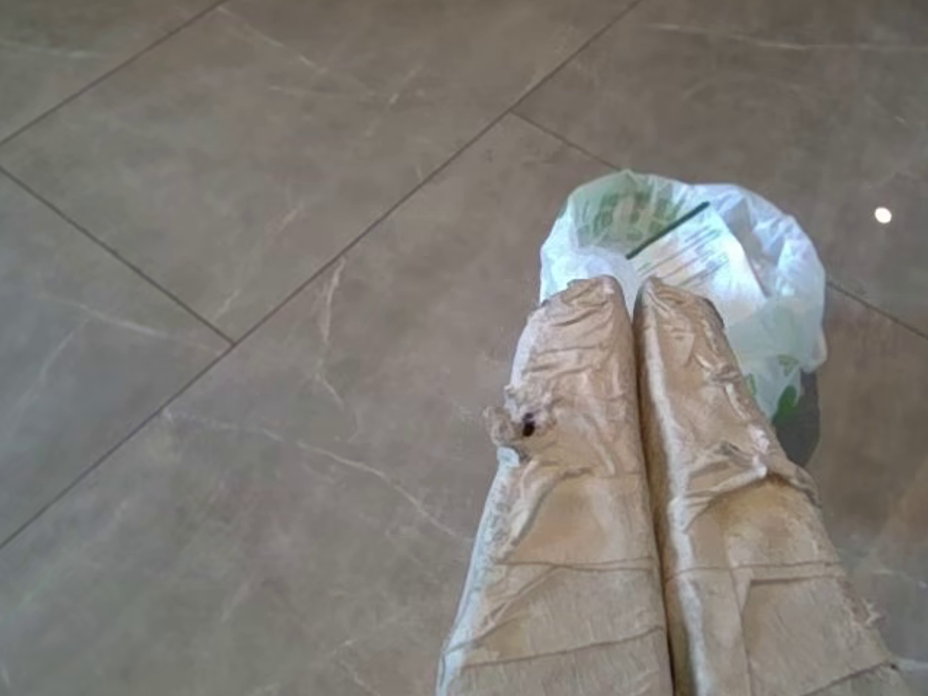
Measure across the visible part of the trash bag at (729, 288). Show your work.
Actual size ~ 23.0 cm
Edges: (565, 204), (822, 336)
Apparent size = sqrt((822 - 565)**2 + (336 - 204)**2) = 289 px
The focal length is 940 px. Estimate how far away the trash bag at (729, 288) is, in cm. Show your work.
Depth = focal length * actual size / apparent size = 940 * 23.0 / 289 = 74.8 cm
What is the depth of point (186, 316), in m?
0.906
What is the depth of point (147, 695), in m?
0.705
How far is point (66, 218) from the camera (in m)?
0.977
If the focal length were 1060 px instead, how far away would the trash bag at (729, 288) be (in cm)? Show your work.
Depth = focal length * actual size / apparent size = 1060 * 23.0 / 289 = 84.4 cm
